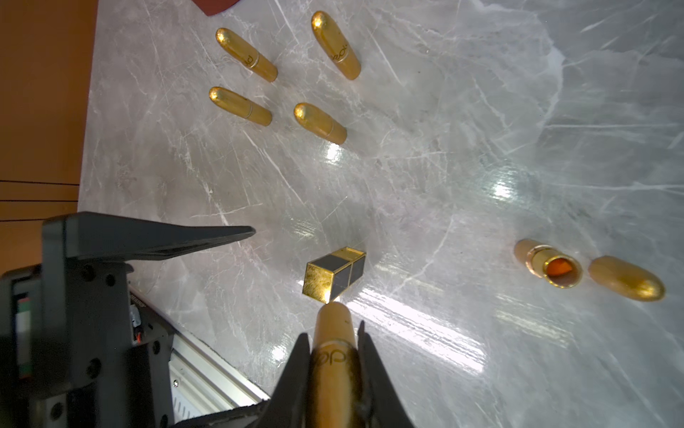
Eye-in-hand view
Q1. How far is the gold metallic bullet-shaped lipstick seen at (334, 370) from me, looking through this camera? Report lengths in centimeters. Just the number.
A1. 7.5

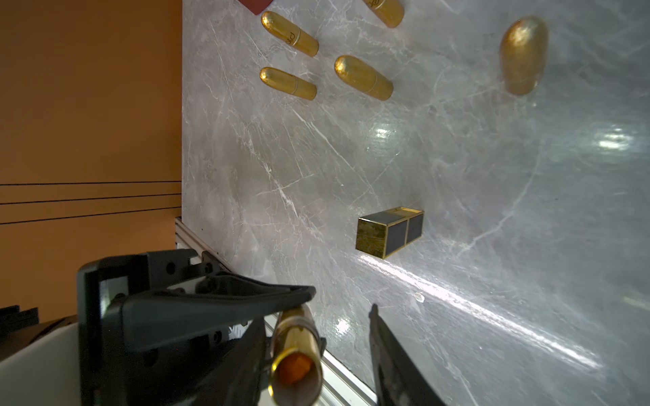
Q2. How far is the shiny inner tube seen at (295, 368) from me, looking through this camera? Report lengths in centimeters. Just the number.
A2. 8.2

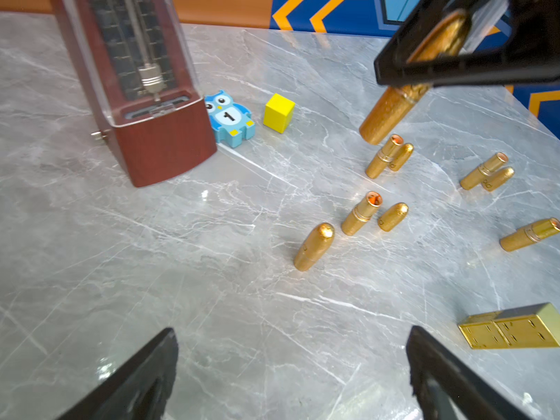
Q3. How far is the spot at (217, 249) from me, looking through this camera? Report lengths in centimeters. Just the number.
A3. 22.6

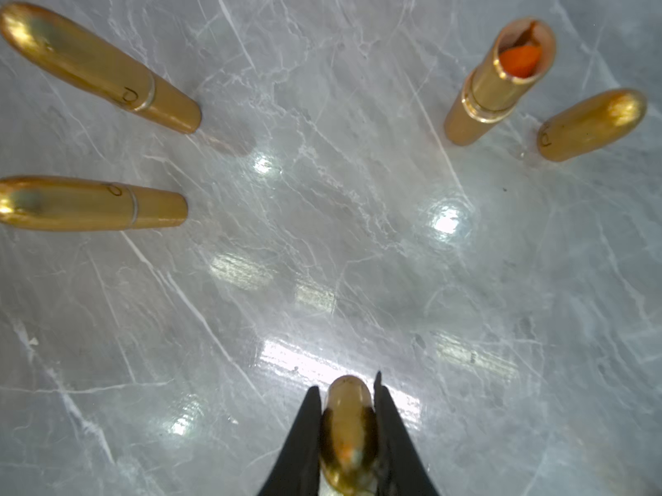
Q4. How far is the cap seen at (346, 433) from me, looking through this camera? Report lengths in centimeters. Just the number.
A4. 7.9

